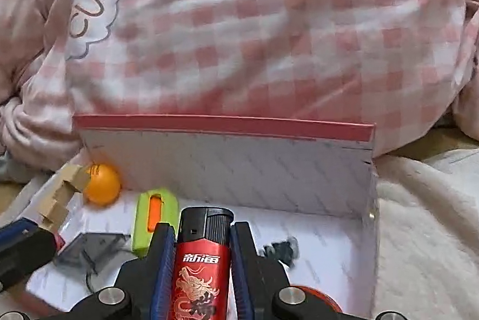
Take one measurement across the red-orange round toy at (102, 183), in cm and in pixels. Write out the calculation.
Actual size ≈ 4.1 cm
Edge pixels: (99, 205), (106, 164)
Apparent size = √((106 − 99)² + (205 − 164)²) = 42 px
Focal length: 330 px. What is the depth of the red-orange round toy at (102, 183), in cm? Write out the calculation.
Depth = focal length × actual size / apparent size = 330 × 4.1 / 42 = 32.2 cm
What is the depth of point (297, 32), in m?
0.234
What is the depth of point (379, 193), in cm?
26.5
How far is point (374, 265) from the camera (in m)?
0.164
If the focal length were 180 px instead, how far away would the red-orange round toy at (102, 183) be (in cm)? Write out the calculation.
Depth = focal length × actual size / apparent size = 180 × 4.1 / 42 = 17.6 cm
